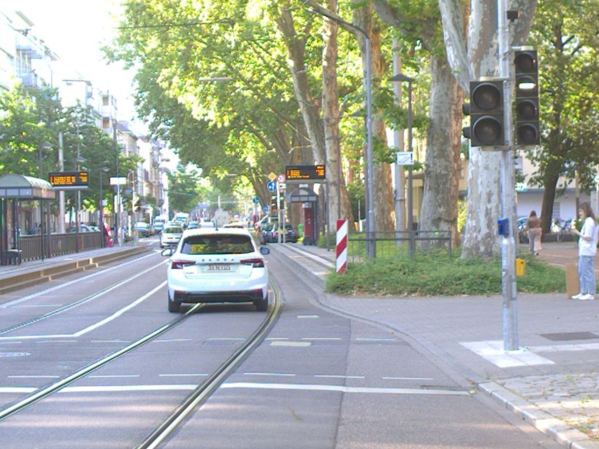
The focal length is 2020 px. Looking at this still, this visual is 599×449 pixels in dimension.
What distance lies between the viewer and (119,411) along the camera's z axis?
16.3 metres

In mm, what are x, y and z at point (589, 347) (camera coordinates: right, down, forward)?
(3338, 1410, 23276)

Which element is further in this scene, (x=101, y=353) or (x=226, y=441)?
(x=101, y=353)

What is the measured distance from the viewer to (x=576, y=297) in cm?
3472

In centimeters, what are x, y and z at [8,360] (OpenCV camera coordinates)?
(-325, 151, 2249)

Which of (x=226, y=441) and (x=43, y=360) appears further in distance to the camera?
(x=43, y=360)

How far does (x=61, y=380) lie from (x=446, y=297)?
1660 cm

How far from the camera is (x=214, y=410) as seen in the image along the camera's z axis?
16.2 meters

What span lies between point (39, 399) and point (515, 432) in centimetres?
465

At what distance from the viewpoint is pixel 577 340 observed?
2462 centimetres

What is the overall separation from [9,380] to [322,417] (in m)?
4.85

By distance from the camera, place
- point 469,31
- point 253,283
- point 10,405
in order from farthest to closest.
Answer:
point 469,31 > point 253,283 > point 10,405

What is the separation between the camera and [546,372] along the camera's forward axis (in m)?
20.6

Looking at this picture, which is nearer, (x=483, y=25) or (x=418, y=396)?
(x=418, y=396)

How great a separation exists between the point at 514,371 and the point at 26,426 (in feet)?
22.7

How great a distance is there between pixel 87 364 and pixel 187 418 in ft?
19.2

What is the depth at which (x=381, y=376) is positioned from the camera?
797 inches

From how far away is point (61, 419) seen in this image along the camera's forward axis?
15916 mm

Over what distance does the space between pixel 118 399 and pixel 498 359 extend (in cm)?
632

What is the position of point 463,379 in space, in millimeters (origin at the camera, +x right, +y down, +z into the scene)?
(1632, 1536, 20198)

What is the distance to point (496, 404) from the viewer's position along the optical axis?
17.6m

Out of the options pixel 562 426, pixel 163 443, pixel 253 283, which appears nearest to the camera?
pixel 163 443

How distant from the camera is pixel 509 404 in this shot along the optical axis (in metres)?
17.5
